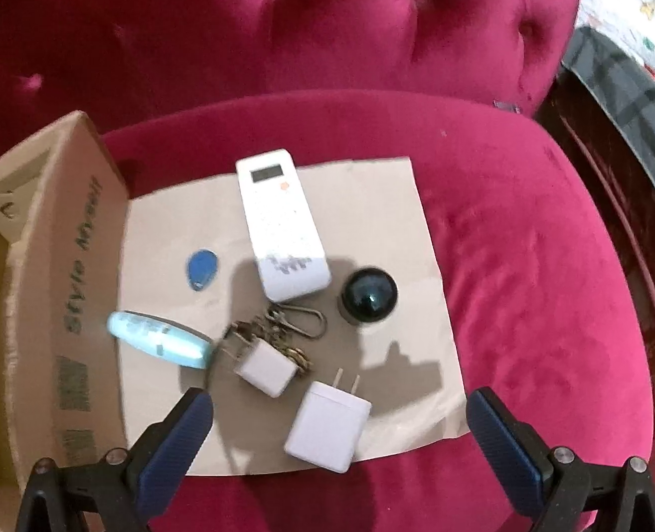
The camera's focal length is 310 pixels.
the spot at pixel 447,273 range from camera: 23.9 cm
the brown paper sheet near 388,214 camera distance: 25.1 cm
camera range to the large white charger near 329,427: 16.4 cm
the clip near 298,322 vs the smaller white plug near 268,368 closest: the smaller white plug
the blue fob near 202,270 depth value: 22.4 cm
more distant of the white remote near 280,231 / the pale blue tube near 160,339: the white remote
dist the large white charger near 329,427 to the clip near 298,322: 7.8 cm
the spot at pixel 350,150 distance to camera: 28.8 cm
